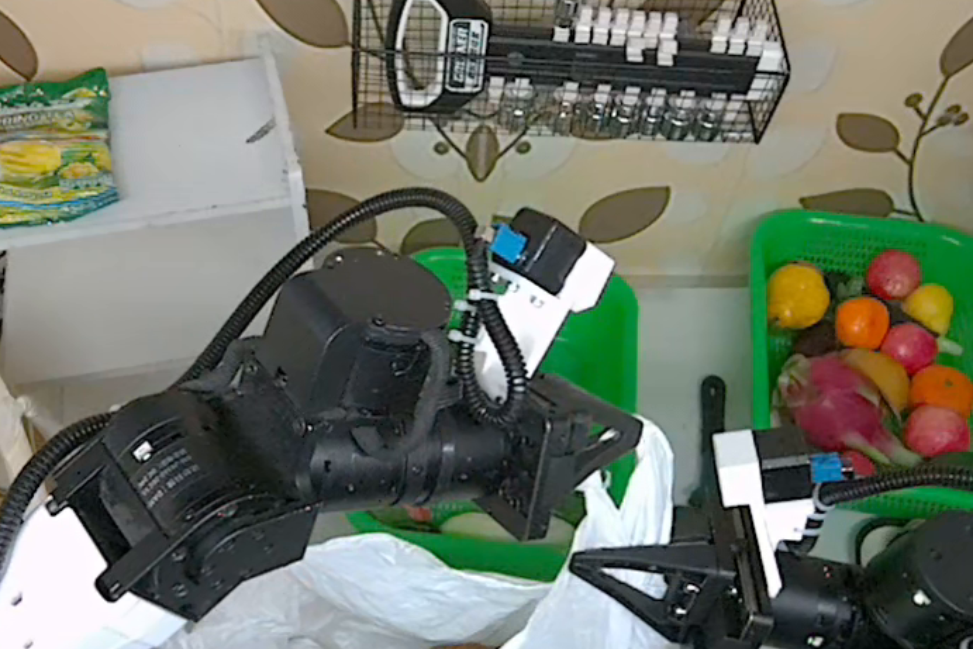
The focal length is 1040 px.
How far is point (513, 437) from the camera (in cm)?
48.9
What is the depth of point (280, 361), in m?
0.416
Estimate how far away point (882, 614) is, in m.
0.547
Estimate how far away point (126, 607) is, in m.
0.392
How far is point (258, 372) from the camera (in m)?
0.431
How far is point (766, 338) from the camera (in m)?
1.062
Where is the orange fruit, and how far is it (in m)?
(862, 321), 1.106 m
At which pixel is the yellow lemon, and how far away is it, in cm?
(799, 294), 109.6 cm
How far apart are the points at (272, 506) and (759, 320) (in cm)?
77.6
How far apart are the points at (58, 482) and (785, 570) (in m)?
0.396
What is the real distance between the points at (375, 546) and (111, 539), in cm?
31.1
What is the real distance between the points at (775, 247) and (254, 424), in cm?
88.3
